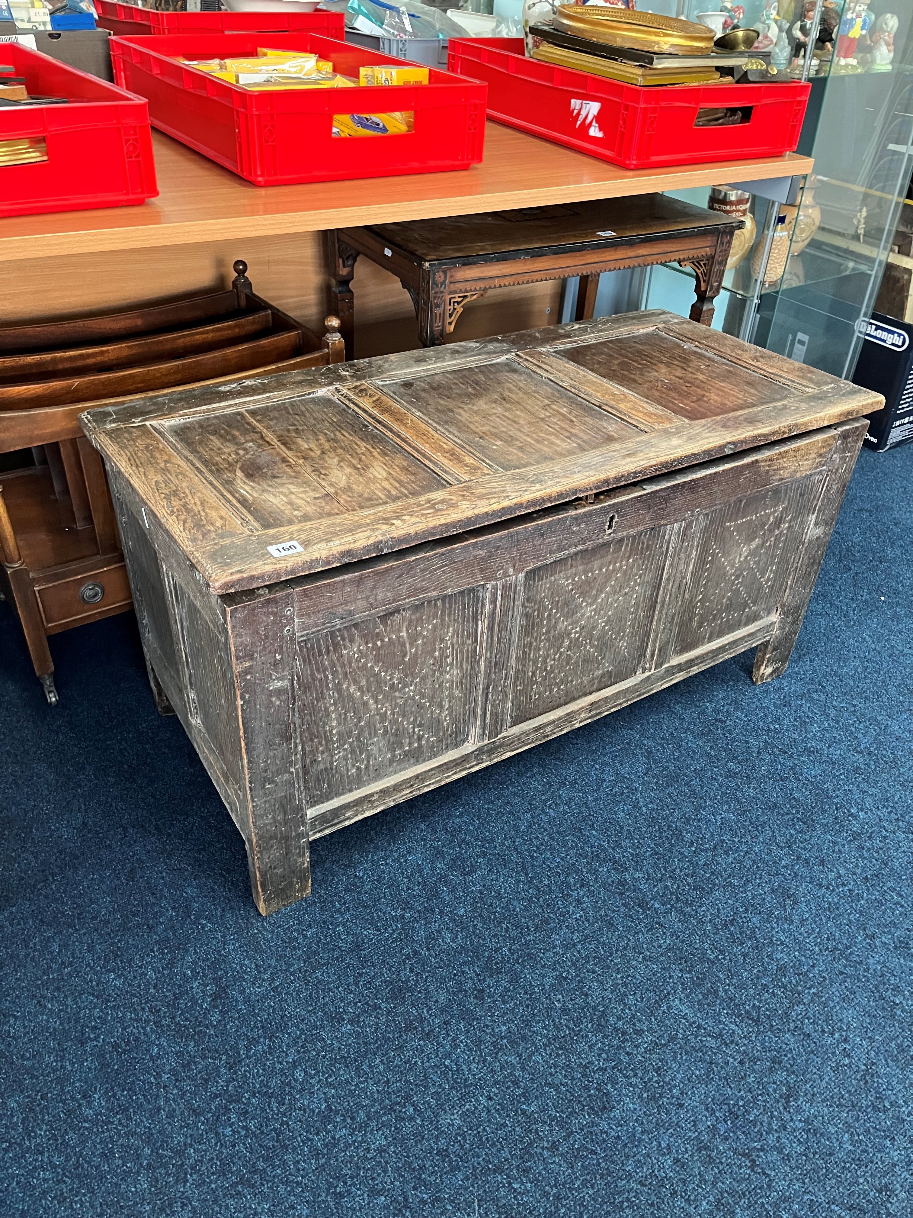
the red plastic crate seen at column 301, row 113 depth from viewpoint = 197 cm
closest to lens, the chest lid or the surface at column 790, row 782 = the chest lid
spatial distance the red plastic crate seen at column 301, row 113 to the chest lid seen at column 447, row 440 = 52 cm
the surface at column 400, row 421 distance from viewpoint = 197 cm
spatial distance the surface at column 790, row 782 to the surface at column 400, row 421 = 89 cm
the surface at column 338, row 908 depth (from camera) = 199 cm
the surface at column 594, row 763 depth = 225 cm
